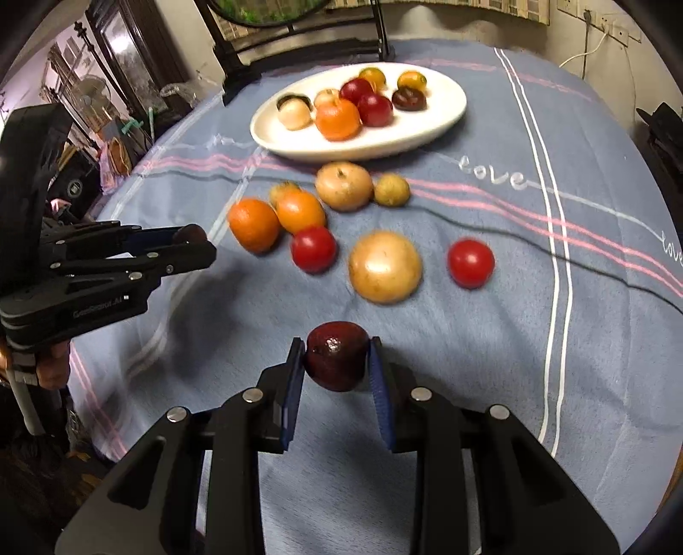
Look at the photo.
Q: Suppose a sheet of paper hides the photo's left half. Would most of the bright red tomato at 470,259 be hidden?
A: No.
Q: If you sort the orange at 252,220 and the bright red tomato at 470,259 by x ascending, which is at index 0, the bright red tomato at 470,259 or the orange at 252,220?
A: The orange.
